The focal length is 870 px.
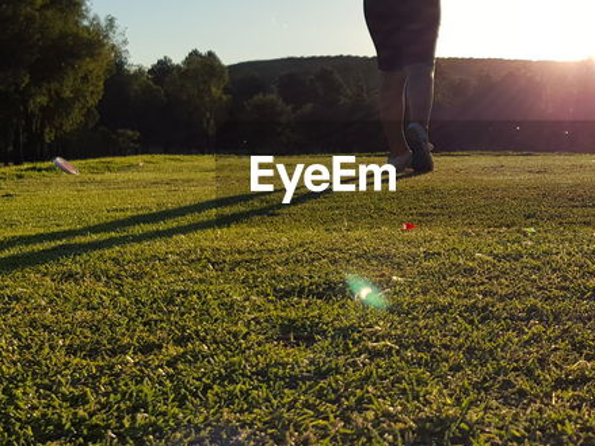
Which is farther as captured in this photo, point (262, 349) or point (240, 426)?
point (262, 349)

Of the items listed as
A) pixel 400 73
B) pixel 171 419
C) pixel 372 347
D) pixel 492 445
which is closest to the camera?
pixel 492 445

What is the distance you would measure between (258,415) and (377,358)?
0.46 m

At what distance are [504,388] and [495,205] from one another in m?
4.29

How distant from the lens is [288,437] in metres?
1.79

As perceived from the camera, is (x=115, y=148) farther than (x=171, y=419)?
Yes

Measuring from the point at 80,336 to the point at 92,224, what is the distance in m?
3.27

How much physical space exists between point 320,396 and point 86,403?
0.52 meters

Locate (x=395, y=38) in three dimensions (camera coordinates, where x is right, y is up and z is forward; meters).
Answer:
(0.76, 1.42, 6.64)

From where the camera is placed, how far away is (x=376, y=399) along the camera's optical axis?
6.41 ft

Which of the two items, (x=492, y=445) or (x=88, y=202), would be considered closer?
(x=492, y=445)

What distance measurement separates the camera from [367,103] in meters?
66.5

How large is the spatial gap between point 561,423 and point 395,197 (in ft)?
17.3

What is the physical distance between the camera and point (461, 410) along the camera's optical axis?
1841mm

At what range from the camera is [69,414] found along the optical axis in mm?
2025

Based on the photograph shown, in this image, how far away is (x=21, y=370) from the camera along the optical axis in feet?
7.86

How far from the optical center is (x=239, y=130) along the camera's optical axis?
6702cm

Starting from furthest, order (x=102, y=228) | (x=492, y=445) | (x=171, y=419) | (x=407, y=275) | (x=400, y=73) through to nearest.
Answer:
(x=400, y=73)
(x=102, y=228)
(x=407, y=275)
(x=171, y=419)
(x=492, y=445)

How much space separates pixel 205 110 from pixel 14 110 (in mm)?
31039

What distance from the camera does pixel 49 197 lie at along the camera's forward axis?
8.96 metres

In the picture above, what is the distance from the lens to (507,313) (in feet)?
8.76

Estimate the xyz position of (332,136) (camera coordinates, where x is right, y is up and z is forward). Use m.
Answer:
(2.62, 6.08, 61.36)

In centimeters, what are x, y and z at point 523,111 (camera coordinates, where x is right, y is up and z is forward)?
(1521, 747, 5673)
